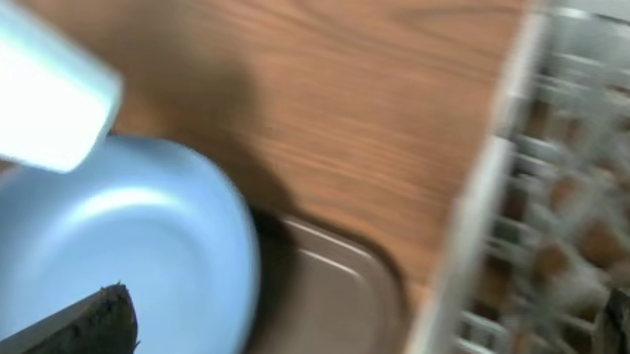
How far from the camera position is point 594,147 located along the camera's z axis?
0.318 m

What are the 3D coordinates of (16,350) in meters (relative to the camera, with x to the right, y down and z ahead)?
(-0.045, 0.026, 0.077)

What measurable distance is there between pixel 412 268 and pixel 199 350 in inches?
5.47

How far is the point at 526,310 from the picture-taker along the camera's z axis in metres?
0.272

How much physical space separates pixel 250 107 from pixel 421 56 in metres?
0.148

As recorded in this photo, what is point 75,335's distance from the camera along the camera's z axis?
84mm

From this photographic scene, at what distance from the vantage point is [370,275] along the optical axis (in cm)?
30.3

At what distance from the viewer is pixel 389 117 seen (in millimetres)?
366

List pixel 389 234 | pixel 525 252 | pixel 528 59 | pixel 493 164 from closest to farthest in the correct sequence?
pixel 493 164 → pixel 528 59 → pixel 525 252 → pixel 389 234

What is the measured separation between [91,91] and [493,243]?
24.7 centimetres

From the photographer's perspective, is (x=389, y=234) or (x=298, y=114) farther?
(x=298, y=114)

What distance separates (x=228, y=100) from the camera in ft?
1.290

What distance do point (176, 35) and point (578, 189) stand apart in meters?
0.356

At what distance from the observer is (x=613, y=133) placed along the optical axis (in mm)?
316

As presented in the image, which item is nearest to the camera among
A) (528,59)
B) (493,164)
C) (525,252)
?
(493,164)

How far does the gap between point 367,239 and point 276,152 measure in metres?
0.097

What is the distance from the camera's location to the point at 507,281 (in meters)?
0.289

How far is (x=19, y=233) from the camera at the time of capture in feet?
1.090

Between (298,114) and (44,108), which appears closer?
(44,108)

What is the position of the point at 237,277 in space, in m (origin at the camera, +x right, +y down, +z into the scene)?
(-0.046, 0.060, 0.296)

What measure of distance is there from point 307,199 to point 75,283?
0.162 meters

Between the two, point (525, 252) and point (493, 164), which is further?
point (525, 252)

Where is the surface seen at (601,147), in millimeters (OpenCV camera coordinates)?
(202, -21, 315)
